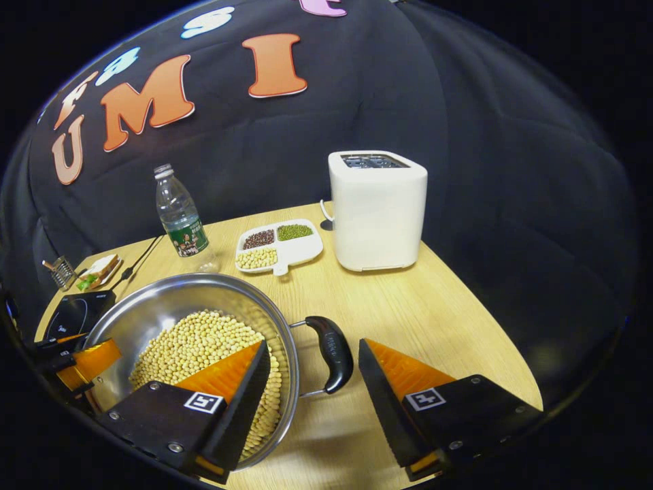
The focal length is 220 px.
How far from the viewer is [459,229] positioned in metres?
0.660

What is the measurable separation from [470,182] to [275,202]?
0.645 meters

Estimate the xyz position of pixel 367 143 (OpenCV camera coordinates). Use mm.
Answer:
(140, -374, 633)

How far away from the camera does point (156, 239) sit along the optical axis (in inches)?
20.57

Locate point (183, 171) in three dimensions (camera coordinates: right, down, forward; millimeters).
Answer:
(-431, -260, 524)

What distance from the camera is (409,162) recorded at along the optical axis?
0.907 ft

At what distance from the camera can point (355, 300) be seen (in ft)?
0.872

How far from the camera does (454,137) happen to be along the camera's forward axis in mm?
550

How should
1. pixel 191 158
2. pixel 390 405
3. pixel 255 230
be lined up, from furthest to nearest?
pixel 191 158, pixel 255 230, pixel 390 405

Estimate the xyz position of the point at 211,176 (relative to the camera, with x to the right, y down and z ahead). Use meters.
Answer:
(-0.342, -0.239, 0.563)

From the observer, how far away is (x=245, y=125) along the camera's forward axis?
1.671 feet

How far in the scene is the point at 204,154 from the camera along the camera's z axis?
51.8 cm

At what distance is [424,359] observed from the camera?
17.6 centimetres

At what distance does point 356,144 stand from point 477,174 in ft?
1.336

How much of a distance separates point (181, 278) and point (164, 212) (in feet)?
0.422

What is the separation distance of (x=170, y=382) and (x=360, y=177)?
33.9 centimetres

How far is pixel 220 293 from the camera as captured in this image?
210mm

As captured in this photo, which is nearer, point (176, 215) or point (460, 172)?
point (176, 215)

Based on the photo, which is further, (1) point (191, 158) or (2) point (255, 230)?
(1) point (191, 158)

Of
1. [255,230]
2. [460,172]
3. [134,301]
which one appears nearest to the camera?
[134,301]

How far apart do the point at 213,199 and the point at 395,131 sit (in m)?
0.641

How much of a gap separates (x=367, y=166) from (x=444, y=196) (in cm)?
55.0
